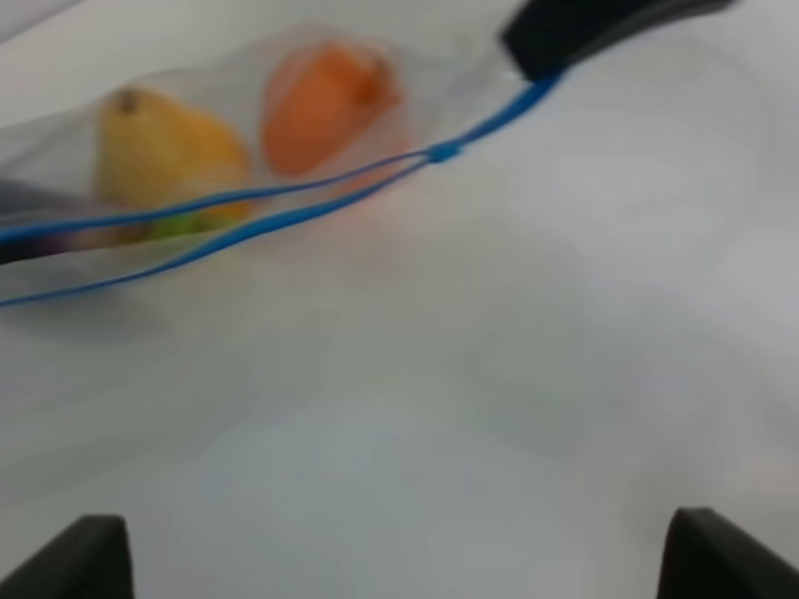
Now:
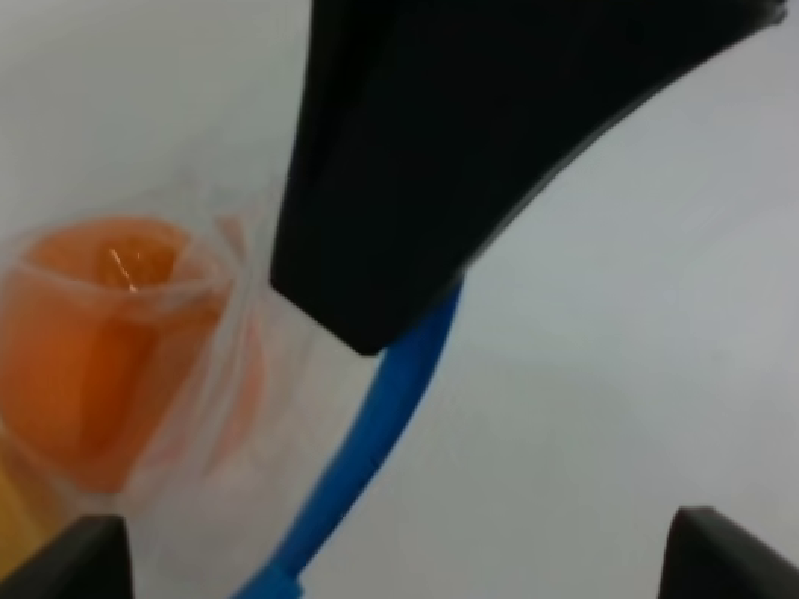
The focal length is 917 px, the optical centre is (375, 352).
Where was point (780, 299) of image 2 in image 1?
[686, 251]
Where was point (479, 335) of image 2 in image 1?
[529, 218]
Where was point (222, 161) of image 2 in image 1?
[411, 87]
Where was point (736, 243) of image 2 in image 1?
[675, 221]
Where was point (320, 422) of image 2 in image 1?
[429, 229]
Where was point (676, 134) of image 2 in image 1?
[666, 163]
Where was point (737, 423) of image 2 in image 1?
[644, 295]
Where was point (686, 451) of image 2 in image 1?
[614, 299]
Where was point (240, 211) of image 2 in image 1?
[415, 115]
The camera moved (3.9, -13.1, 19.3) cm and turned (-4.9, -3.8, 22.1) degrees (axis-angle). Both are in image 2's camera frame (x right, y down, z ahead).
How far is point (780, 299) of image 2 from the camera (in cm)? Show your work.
In image 1: (686, 251)
Lens distortion: small
Corrected for the turn = (686, 251) rotated by (4.9, 3.8, -22.1) degrees = (681, 42)
Parallax in y = 42 - 299 = -257 px
Pixels from centre = 42 - 352 = -310 px
Depth = (focal length * move down - pixels from centre * move ahead) / parallax = (917 * (-13.1) - (-310) * 19.3) / (-257) = (-12012.7 - (-5983)) / (-257) = -6029.7 / (-257) = 23.5 cm
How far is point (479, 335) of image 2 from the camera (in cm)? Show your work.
In image 1: (529, 218)
Lens distortion: small
Corrected for the turn = (529, 218) rotated by (4.9, 3.8, -22.1) degrees = (515, 75)
Parallax in y = 75 - 335 = -260 px
Pixels from centre = 75 - 352 = -277 px
Depth = (focal length * move down - pixels from centre * move ahead) / parallax = (917 * (-13.1) - (-277) * 19.3) / (-260) = (-12012.7 - (-5346.1)) / (-260) = -6666.6 / (-260) = 25.6 cm
